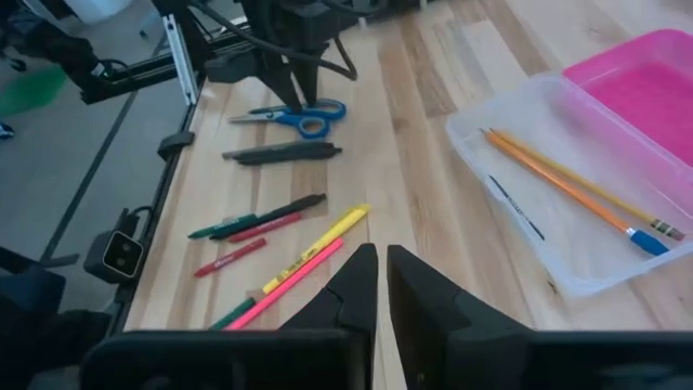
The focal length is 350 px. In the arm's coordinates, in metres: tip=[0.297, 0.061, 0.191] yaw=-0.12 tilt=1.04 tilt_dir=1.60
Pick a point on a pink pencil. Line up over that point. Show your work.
Pink pencil: pixel (332, 247)
Going straight down, the gripper lands at: (427, 385)
Error right in the image ≈ -0.077 m
Error up in the image ≈ 0.130 m
Image right, in the arm's axes = (cos(yaw), sin(yaw)) = (cos(-0.12), sin(-0.12)) = (0.993, -0.120)
Image up, in the arm's axes = (-sin(yaw), cos(yaw)) = (0.120, 0.993)
Move = error right × image right + error up × image up = -0.077 × (0.993, -0.120) + 0.130 × (0.120, 0.993) = (-0.061, 0.138) m
New position = tip + move = (0.297, 0.061) + (-0.061, 0.138) = (0.236, 0.199) m
Distance to move = √((-0.061)² + 0.138²) = 0.151 m
Lined up already (within 0.02 m)? 0.151 ≥ 0.02, so no
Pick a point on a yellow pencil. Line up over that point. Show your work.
Yellow pencil: pixel (653, 221)
Going straight down, the gripper lands at: (427, 385)
Error right in the image ≈ 0.199 m
Error up in the image ≈ 0.111 m
Image right, in the arm's axes = (cos(yaw), sin(yaw)) = (cos(-0.12), sin(-0.12)) = (0.993, -0.120)
Image up, in the arm's axes = (-sin(yaw), cos(yaw)) = (0.120, 0.993)
Move = error right × image right + error up × image up = 0.199 × (0.993, -0.120) + 0.111 × (0.120, 0.993) = (0.211, 0.086) m
New position = tip + move = (0.297, 0.061) + (0.211, 0.086) = (0.508, 0.147) m
Distance to move = √(0.211² + 0.086²) = 0.228 m
Lined up already (within 0.02 m)? 0.228 ≥ 0.02, so no
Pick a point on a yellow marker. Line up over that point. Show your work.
Yellow marker: pixel (348, 221)
Going straight down, the gripper lands at: (427, 385)
Error right in the image ≈ -0.060 m
Error up in the image ≈ 0.155 m
Image right, in the arm's axes = (cos(yaw), sin(yaw)) = (cos(-0.12), sin(-0.12)) = (0.993, -0.120)
Image up, in the arm's axes = (-sin(yaw), cos(yaw)) = (0.120, 0.993)
Move = error right × image right + error up × image up = -0.060 × (0.993, -0.120) + 0.155 × (0.120, 0.993) = (-0.041, 0.161) m
New position = tip + move = (0.297, 0.061) + (-0.041, 0.161) = (0.256, 0.222) m
Distance to move = √((-0.041)² + 0.161²) = 0.166 m
Lined up already (within 0.02 m)? 0.166 ≥ 0.02, so no
